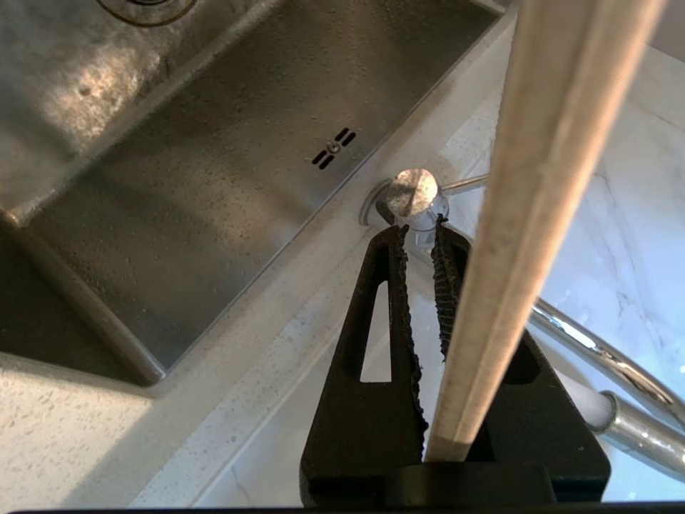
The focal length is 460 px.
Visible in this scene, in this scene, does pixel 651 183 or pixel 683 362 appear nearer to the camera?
pixel 683 362

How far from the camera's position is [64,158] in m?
0.412

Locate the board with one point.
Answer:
[534, 213]

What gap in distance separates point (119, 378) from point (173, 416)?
75 millimetres

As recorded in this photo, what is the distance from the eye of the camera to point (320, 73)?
0.454 m

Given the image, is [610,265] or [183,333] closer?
[183,333]

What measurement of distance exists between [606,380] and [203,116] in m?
0.436

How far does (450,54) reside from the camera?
459mm

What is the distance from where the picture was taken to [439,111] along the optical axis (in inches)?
17.96

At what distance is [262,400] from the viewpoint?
44.0 cm

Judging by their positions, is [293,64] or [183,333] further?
[293,64]

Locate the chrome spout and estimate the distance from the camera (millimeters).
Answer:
(669,445), 210 millimeters

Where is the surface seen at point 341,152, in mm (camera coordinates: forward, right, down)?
(423, 0, -96)

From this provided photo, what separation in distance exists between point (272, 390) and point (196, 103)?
0.284m

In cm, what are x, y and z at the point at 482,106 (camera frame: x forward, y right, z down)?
(54.2, 16.9, -18.1)

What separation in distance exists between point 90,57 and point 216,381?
11.17 inches

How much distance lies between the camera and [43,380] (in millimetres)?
239

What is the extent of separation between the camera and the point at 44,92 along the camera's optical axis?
0.370m

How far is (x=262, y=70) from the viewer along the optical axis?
459 mm
